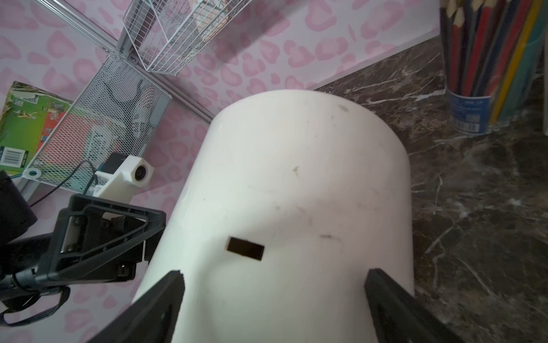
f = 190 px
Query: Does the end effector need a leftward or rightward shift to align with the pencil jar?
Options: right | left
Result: right
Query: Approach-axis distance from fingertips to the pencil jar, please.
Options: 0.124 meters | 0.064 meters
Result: 0.124 meters
